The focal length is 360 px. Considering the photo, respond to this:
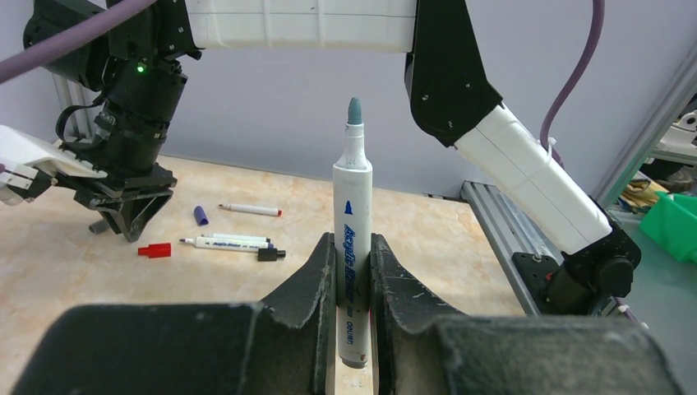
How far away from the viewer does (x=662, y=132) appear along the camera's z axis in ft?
2.109

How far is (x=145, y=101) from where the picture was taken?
0.322 m

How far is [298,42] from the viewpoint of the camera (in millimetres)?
290

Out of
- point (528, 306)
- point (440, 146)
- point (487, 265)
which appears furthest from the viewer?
point (440, 146)

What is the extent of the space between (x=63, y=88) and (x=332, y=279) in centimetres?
70.2

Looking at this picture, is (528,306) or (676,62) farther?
(676,62)

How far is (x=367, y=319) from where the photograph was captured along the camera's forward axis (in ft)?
0.426

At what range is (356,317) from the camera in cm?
12.7

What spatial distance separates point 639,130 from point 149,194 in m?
0.819

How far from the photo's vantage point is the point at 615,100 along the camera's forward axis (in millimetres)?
641

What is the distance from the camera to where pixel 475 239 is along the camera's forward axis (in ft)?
1.869

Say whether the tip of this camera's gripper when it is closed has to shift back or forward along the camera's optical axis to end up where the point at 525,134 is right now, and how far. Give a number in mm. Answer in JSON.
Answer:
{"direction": "forward", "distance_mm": 167}

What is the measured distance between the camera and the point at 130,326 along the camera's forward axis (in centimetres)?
3.3

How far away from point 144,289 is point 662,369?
0.429 m

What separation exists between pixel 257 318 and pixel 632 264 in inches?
18.68

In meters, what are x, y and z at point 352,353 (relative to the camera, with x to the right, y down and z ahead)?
(-0.001, 0.058, 0.132)

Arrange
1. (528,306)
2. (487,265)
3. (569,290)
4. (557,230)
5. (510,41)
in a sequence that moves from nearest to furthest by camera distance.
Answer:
(557,230)
(569,290)
(528,306)
(487,265)
(510,41)

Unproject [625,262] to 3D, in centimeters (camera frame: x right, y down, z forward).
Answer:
(29.2, 7.0, 37.8)

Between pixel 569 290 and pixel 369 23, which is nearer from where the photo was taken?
pixel 369 23

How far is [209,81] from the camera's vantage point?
23.87 inches

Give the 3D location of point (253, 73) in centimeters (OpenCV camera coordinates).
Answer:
(-17.1, -21.0, 60.2)

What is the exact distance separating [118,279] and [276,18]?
0.312 meters

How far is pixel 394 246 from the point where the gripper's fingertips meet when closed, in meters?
0.372

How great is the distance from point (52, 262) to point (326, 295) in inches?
17.00

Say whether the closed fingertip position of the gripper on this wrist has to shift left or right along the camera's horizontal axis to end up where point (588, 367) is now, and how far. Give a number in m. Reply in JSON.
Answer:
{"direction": "right", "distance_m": 0.020}

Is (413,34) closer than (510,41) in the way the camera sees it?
Yes

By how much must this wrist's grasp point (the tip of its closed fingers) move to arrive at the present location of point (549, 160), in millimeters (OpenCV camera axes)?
(182, -54, 180)
